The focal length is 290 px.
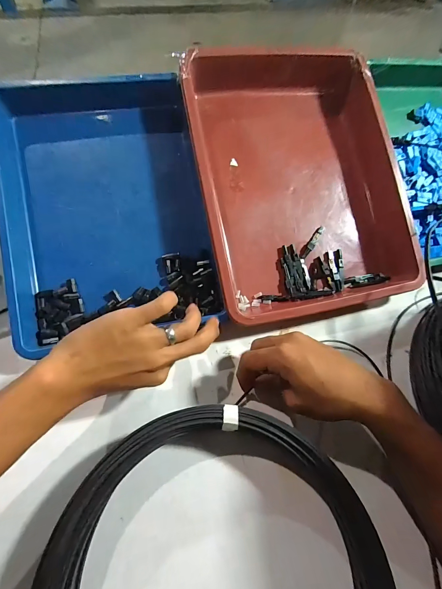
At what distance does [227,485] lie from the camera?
0.279 m

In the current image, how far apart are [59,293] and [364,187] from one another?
43.7cm

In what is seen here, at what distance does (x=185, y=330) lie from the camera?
268 millimetres

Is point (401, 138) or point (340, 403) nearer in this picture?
point (340, 403)

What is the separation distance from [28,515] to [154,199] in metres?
0.352

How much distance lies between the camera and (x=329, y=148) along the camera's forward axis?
426mm

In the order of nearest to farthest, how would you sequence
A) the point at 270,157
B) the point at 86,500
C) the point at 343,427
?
the point at 86,500 → the point at 343,427 → the point at 270,157

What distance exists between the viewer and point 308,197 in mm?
412

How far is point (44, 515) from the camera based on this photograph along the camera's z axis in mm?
261

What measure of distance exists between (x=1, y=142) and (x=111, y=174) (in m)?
0.119

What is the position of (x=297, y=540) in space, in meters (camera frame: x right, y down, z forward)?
(0.069, 0.220, 0.258)

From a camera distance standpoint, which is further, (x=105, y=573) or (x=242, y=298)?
(x=242, y=298)

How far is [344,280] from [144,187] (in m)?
0.296

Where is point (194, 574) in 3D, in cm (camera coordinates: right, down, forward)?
(-2.3, 23.9, 24.6)

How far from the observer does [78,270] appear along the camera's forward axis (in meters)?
0.349

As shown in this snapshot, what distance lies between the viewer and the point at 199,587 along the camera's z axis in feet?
0.795

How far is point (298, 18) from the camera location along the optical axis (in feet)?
6.041

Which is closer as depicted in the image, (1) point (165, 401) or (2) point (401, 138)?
(1) point (165, 401)

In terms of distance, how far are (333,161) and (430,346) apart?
0.281 meters

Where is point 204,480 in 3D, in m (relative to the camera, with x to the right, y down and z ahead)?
(-0.017, 0.180, 0.281)

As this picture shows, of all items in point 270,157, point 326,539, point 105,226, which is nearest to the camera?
point 326,539

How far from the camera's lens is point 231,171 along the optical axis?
398 millimetres

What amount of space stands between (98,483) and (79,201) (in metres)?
0.307
